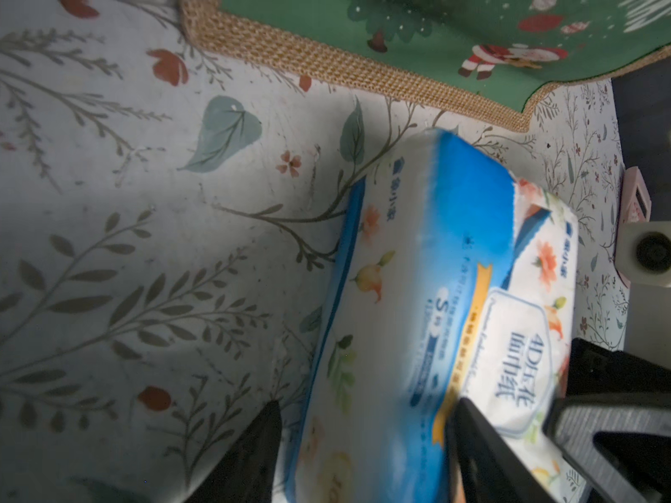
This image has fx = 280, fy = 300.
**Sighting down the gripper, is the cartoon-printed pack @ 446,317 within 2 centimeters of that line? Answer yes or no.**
No.

